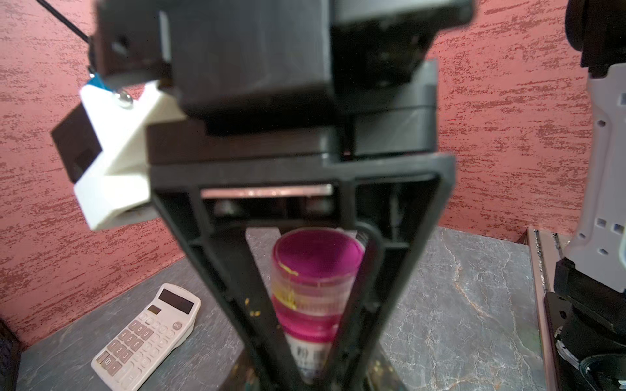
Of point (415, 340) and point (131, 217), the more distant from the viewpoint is point (415, 340).
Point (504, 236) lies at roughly 566 millimetres from the camera.
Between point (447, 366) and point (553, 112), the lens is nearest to point (447, 366).
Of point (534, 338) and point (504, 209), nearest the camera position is point (534, 338).
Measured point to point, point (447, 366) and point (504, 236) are 429 millimetres apart.
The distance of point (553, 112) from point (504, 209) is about 217 millimetres.
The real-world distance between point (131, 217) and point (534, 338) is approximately 497 millimetres.
